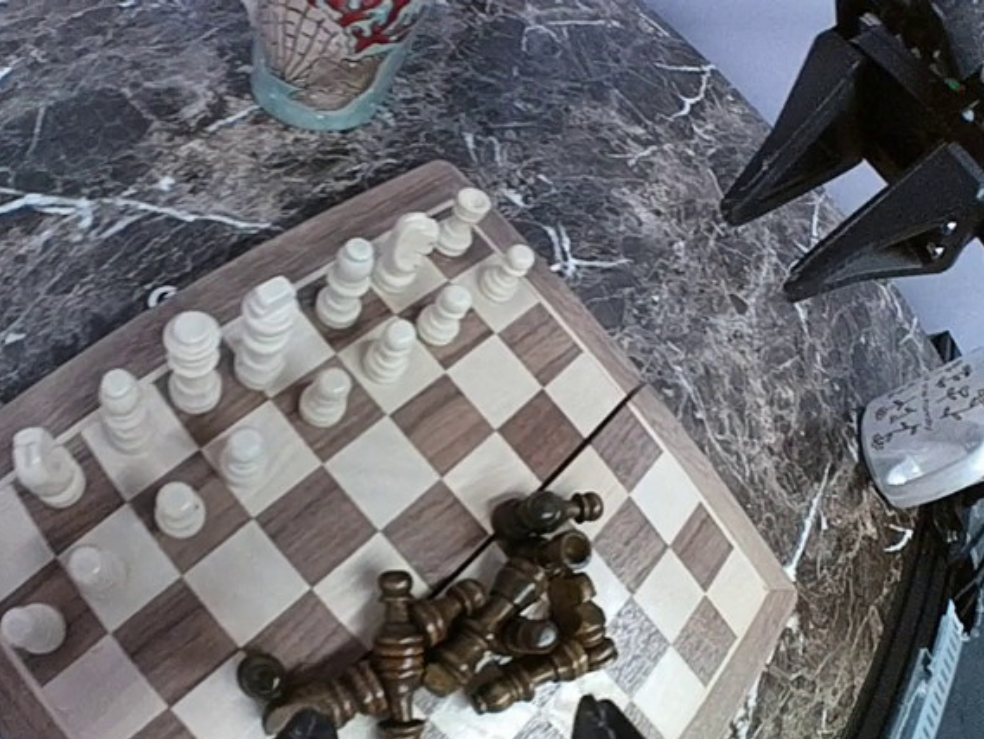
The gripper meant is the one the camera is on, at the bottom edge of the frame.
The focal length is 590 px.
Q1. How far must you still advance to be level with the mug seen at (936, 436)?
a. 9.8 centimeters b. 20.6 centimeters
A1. b

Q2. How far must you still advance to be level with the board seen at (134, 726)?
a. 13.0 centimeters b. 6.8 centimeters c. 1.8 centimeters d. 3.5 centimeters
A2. d

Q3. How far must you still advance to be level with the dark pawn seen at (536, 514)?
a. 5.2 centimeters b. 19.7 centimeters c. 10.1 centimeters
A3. c

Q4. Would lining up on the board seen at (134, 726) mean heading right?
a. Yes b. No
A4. b

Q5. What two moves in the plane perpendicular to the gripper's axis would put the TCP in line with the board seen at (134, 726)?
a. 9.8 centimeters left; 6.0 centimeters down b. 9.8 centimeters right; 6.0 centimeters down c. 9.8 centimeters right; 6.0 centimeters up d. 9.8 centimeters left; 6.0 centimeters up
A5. a

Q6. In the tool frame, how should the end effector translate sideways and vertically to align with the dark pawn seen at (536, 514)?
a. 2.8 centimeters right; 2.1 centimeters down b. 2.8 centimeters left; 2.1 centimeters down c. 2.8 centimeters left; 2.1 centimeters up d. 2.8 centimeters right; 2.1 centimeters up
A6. a

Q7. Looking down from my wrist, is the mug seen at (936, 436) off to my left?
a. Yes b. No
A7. b

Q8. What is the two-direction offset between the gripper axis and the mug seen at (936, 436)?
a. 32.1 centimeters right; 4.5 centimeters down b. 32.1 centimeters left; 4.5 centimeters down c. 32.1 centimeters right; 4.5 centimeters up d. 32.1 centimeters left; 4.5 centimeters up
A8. a

